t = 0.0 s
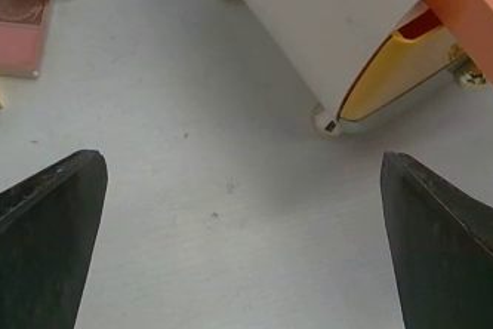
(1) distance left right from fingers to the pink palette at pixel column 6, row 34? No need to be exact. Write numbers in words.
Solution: sixteen centimetres to the left
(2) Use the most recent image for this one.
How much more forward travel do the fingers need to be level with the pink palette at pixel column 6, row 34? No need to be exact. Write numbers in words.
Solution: nineteen centimetres
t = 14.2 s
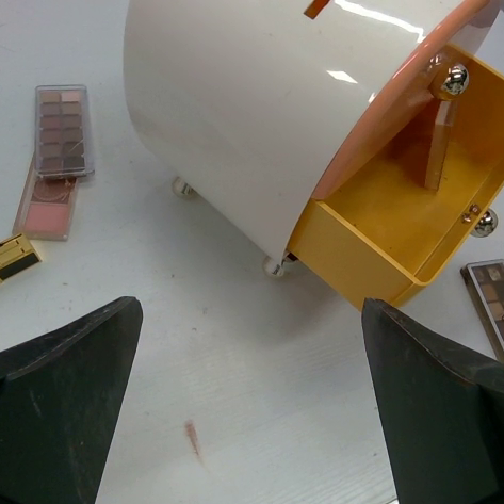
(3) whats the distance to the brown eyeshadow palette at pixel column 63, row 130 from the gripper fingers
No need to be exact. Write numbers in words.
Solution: thirty-seven centimetres
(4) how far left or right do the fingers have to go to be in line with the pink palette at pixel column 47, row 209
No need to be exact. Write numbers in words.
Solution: twenty centimetres to the left
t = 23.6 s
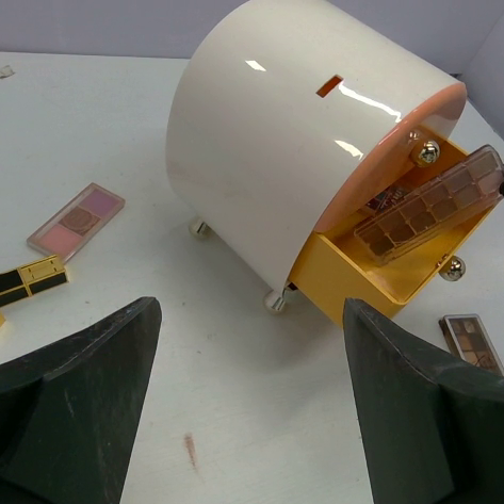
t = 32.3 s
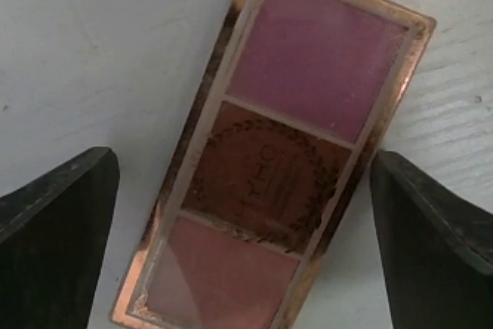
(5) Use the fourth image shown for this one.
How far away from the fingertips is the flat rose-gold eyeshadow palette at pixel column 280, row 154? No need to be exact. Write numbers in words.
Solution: one centimetre
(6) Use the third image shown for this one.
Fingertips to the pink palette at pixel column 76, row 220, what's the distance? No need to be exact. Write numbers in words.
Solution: thirty-eight centimetres
